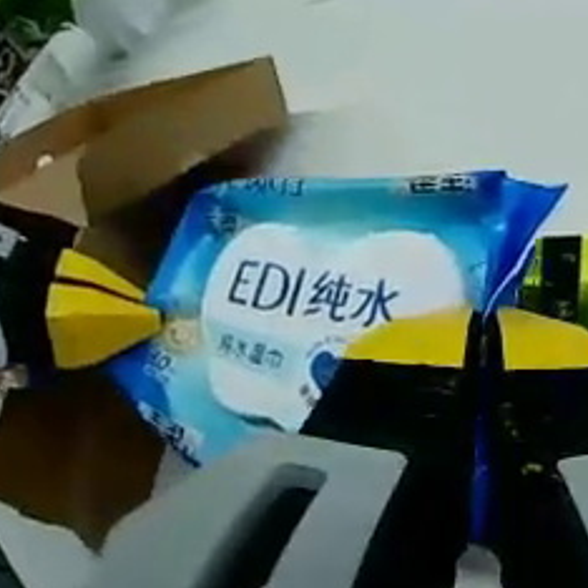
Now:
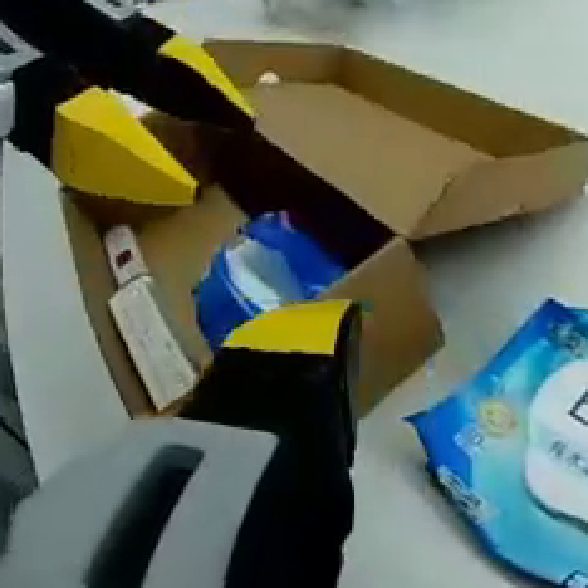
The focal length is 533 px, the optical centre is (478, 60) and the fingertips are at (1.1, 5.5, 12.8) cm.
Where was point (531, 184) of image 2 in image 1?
[203, 126]
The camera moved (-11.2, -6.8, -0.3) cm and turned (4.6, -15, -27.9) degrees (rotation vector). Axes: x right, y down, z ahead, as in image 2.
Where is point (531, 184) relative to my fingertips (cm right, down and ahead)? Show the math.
Match in image 1: (203, 126)
Lens distortion: too large to triangulate
Depth ≈ 28.5 cm
Right of the camera ≈ 2.9 cm
Down from the camera ≈ 6.8 cm
Offset = (right, down, depth) - fingertips = (2.9, 6.8, 28.5) - (1.1, 5.5, 12.8) = (1.8, 1.3, 15.7) cm
Would the fingertips close on that exact spot? no
